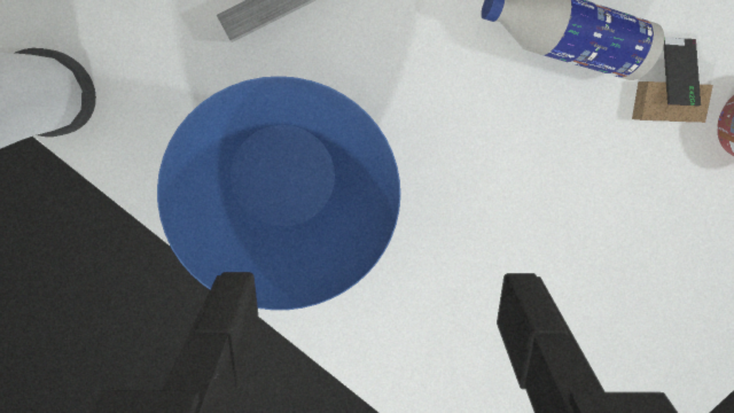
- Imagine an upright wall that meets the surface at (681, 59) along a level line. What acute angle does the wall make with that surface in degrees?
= 71
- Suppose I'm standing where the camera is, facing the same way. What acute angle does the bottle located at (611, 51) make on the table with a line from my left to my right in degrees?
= 14
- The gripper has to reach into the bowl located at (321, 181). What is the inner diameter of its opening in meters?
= 0.226
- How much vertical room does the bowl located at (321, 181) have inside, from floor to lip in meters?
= 0.121
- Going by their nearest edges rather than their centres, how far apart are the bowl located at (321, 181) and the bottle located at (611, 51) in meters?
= 0.188
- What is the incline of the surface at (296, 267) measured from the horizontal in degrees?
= 65
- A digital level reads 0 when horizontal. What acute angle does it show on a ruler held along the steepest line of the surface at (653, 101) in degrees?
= 0
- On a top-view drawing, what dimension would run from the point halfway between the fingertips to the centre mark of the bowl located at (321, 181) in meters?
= 0.052
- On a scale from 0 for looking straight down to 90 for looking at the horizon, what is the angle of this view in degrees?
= 17
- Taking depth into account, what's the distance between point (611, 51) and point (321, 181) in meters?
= 0.362
